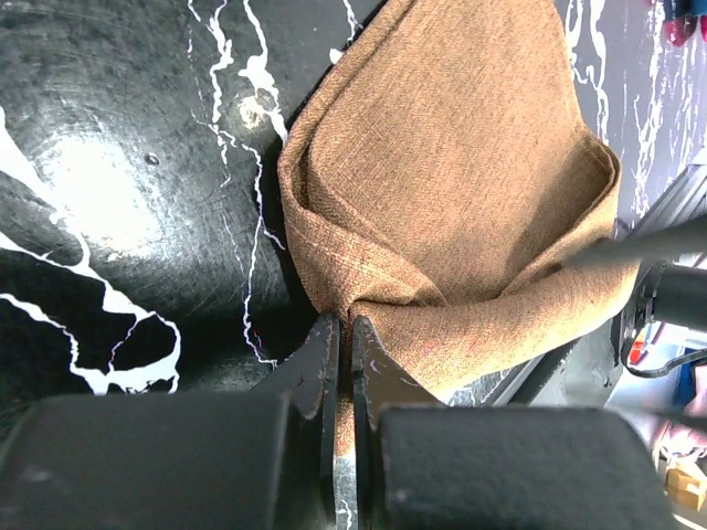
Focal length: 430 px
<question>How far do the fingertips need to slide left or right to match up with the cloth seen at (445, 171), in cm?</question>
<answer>4.0 cm to the right.</answer>
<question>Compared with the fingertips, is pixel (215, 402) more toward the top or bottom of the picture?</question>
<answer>Bottom.</answer>
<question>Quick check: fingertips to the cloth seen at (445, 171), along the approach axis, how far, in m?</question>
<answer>0.070 m.</answer>
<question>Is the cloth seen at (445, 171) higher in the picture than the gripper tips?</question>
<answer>Yes.</answer>
